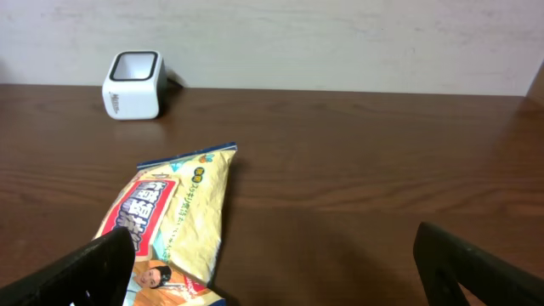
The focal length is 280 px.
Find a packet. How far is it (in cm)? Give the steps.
Position in the image: (167, 206)
Edge pixels: (104, 217), (220, 227)
Apparent size = √((220 - 104)² + (227 - 217)²) = 116 px
True size ≈ 10.0 cm
Distance from the camera = focal length × true size / apparent size = 280 × 10.0 / 116 = 24.1 cm
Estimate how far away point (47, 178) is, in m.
0.344
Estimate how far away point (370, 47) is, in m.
0.538
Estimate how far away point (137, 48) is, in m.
0.544
